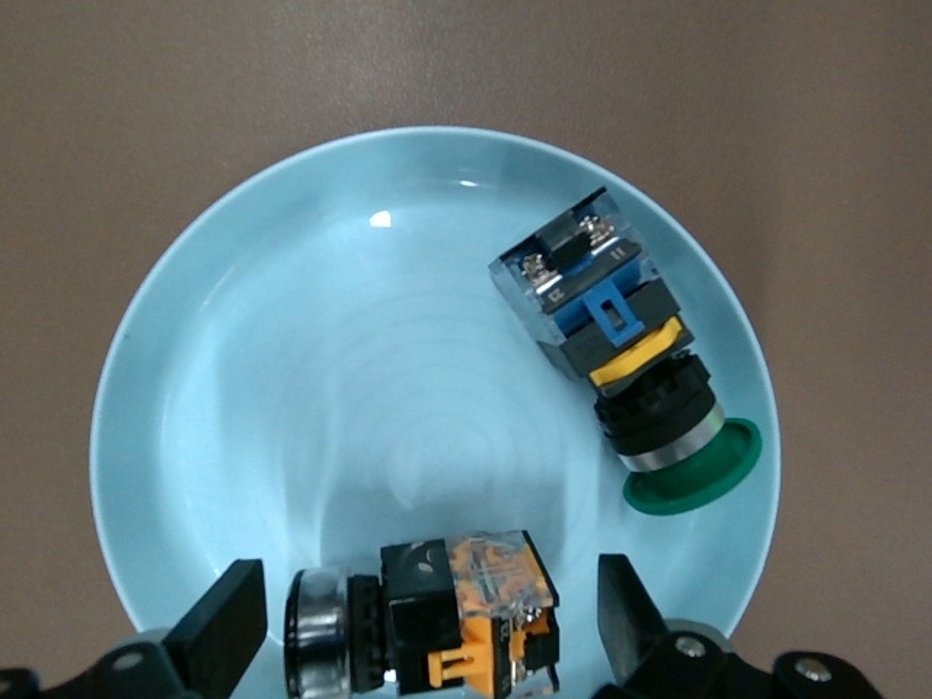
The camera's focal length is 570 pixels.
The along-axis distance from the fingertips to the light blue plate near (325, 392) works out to 0.3 inches.
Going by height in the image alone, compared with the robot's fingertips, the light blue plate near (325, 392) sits higher.
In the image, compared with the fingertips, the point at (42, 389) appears higher.
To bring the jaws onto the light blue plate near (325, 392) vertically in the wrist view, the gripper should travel 2.0 inches up.
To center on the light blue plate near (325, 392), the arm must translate left.
